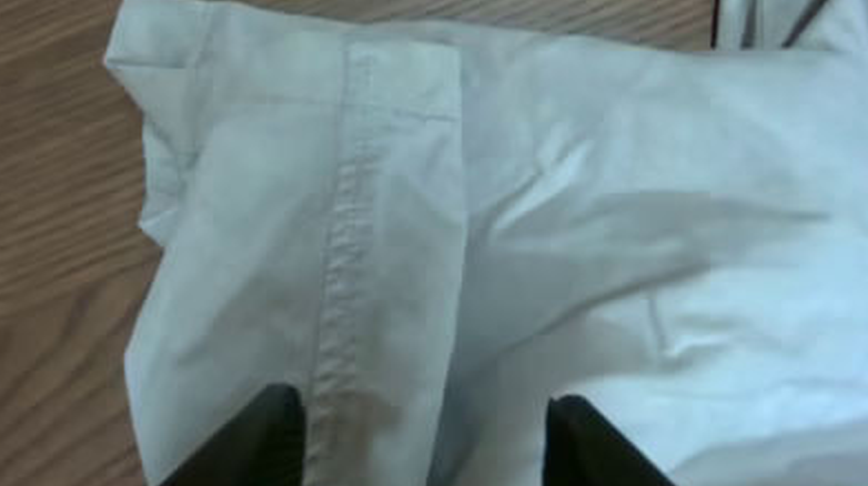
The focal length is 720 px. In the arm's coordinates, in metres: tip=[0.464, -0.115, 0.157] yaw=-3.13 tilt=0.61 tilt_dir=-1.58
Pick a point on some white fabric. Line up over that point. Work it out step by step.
White fabric: pixel (778, 245)
Going straight down, the gripper lands at: (420, 350)
Gap right in the image ≈ 0.104 m
Gap up in the image ≈ 0.029 m
Image right, in the arm's axes = (cos(yaw), sin(yaw)) = (cos(-3.13), sin(-3.13)) = (-1.000, -0.012)
Image up, in the arm's axes = (-sin(yaw), cos(yaw)) = (0.012, -1.000)
Move = gap right · image right + gap up · image up = 0.104 · (-1.000, -0.012) + 0.029 · (0.012, -1.000) = (-0.104, -0.030) m
Target = tip + move = (0.464, -0.115) + (-0.104, -0.030) = (0.360, -0.145) m
Distance to move = √((-0.104)² + (-0.030)²) = 0.108 m
Already lined up (within 0.02 m)? 0.108 ≥ 0.02, so no
